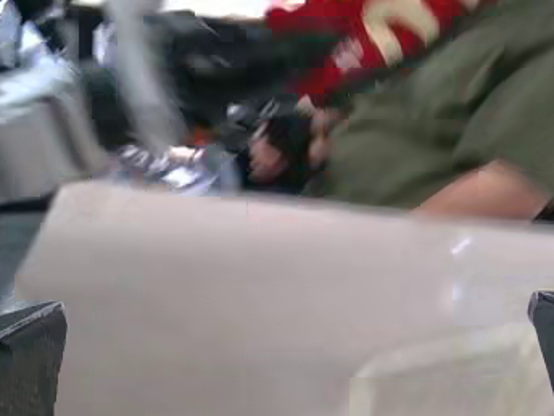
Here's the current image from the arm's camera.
- what depth is the spot at x=150, y=104 at
Report lengths in centimeters. No need to be exact. Just the number.
= 31
- Distance of the spot at x=409, y=152 from the lens? Report lengths in centimeters. No need to be exact. Just the number.
= 89
- In terms of depth, which comes first from the camera: the spot at x=480, y=121 or the spot at x=86, y=63?
= spot at x=86, y=63
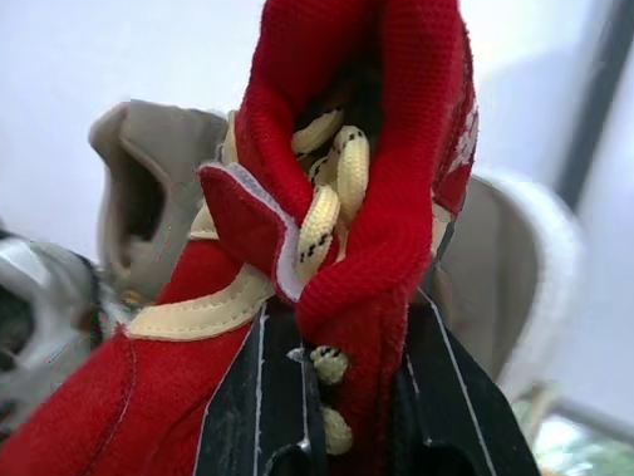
- what depth is the spot at x=373, y=432 at
Report lengths in centimeters. No need to be exact. Just the number.
= 7
- Distance of the spot at x=239, y=391 from the lens? Report lengths in centimeters. No need to be exact. Just the number.
= 6
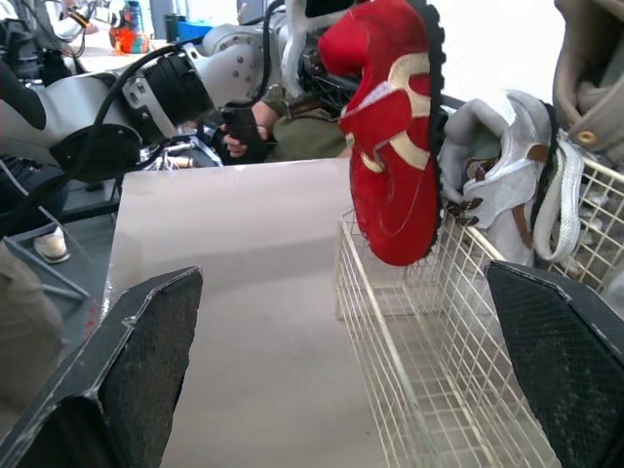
- what depth is the spot at x=494, y=132 at
Report lengths in centimeters. No need to be exact. Just the number.
= 21
- Distance of the spot at x=418, y=151 from the lens? Report lengths in centimeters. No need to be exact. Just the number.
= 20
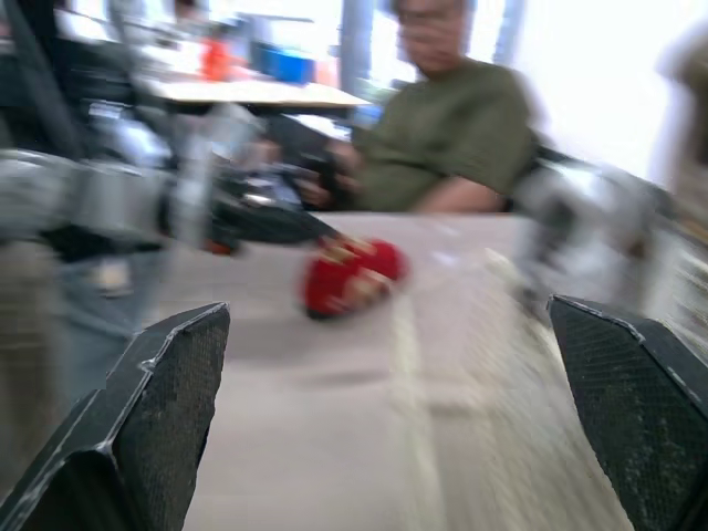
- what depth is the spot at x=498, y=502 at
Report lengths in centimeters. No need to be exact. Just the number.
= 26
- Distance of the spot at x=410, y=56 from the lens? Report lengths in centimeters. No need to be exact. Just the number.
= 90
